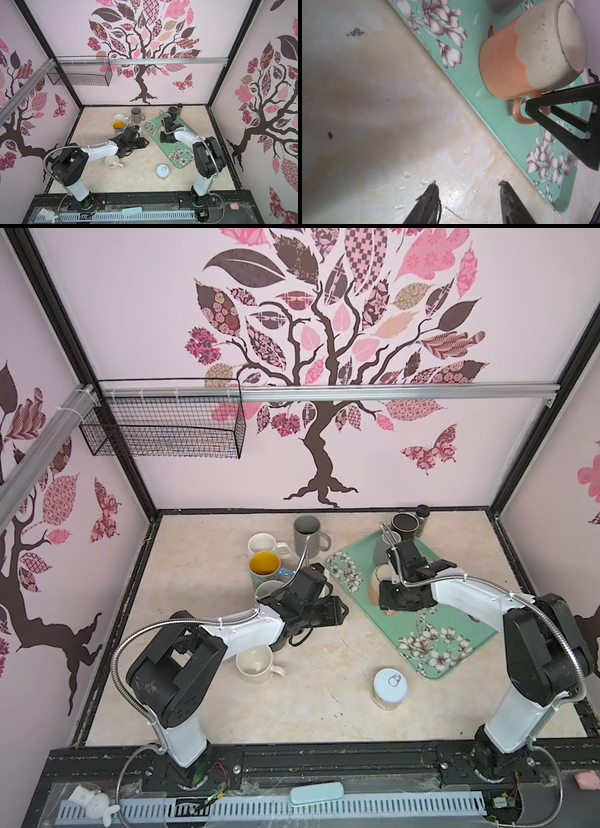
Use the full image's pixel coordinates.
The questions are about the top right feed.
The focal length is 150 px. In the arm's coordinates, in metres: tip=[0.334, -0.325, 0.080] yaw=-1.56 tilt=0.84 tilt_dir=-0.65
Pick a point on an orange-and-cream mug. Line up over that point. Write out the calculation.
Orange-and-cream mug: pixel (527, 50)
Spot straight below the gripper: (429, 172)
Gap right in the image ~ 0.069 m
Gap up in the image ~ 0.111 m
Image right, in the arm's axes = (cos(yaw), sin(yaw)) = (cos(-1.56), sin(-1.56)) = (0.011, -1.000)
Image up, in the arm's axes = (-sin(yaw), cos(yaw)) = (1.000, 0.011)
Move = gap right * image right + gap up * image up = 0.069 * (0.011, -1.000) + 0.111 * (1.000, 0.011) = (0.112, -0.068) m
Goal = tip + move = (0.334, -0.325) + (0.112, -0.068) = (0.446, -0.393) m
Distance to move = sqrt(0.112**2 + (-0.068)**2) = 0.131 m
Lined up to begin with (within 0.02 m)? 0.131 >= 0.02, so no
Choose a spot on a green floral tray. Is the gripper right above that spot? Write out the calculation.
Green floral tray: pixel (493, 116)
Spot straight below the gripper: (429, 172)
Gap right in the image ~ 0.089 m
Gap up in the image ~ 0.059 m
Image right, in the arm's axes = (cos(yaw), sin(yaw)) = (cos(-1.56), sin(-1.56)) = (0.011, -1.000)
Image up, in the arm's axes = (-sin(yaw), cos(yaw)) = (1.000, 0.011)
Move = gap right * image right + gap up * image up = 0.089 * (0.011, -1.000) + 0.059 * (1.000, 0.011) = (0.060, -0.088) m
Goal = tip + move = (0.334, -0.325) + (0.060, -0.088) = (0.394, -0.413) m
Distance to move = sqrt(0.060**2 + (-0.088)**2) = 0.107 m
Lined up (within 0.02 m)? 0.107 >= 0.02, so no
